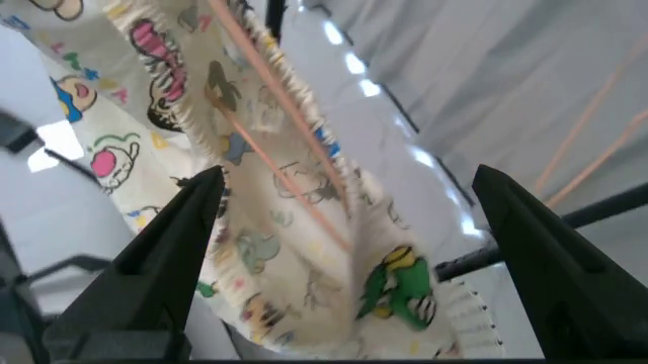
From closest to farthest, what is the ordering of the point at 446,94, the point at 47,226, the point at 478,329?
1. the point at 478,329
2. the point at 47,226
3. the point at 446,94

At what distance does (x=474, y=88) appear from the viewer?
4.054ft

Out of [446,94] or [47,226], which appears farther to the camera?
[446,94]

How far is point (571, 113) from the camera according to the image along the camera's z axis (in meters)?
1.027

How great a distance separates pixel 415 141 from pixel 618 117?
27.41 inches

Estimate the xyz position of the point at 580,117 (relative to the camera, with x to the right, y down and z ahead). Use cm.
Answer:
(80.2, -19.9, 101.0)

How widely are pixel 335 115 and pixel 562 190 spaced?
893 millimetres

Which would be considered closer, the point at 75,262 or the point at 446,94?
the point at 75,262

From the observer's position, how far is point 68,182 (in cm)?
106.2

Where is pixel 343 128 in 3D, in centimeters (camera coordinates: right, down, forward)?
(9.6, -23.3, 145.0)

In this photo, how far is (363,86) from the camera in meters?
1.584

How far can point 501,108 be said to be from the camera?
1.200 m

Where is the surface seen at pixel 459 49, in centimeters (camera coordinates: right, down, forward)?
(52.2, -50.7, 124.7)

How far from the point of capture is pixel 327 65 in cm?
158.8

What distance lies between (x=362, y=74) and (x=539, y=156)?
0.846 meters

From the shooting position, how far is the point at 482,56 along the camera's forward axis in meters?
1.168

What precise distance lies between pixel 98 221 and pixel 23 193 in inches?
10.50

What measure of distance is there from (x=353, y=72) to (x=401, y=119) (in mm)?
334

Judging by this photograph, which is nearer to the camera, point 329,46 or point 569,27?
point 569,27

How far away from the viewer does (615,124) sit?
943mm

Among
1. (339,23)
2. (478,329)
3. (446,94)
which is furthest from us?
(339,23)

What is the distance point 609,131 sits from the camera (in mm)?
960

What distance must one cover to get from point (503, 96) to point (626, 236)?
569mm
